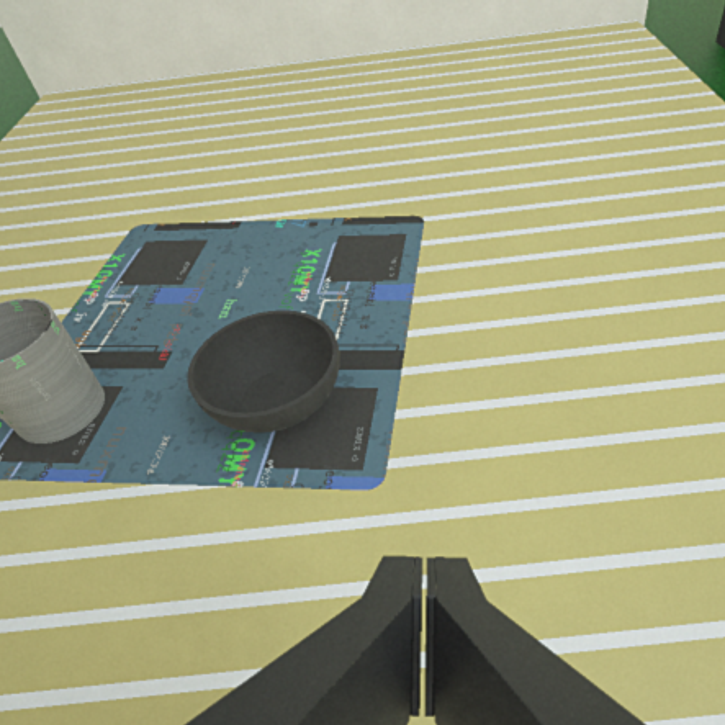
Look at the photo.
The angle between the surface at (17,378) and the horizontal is 88°.
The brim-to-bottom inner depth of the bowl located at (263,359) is 1.3 inches.
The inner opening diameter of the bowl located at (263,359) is 3.2 inches.
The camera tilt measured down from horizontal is 43°.
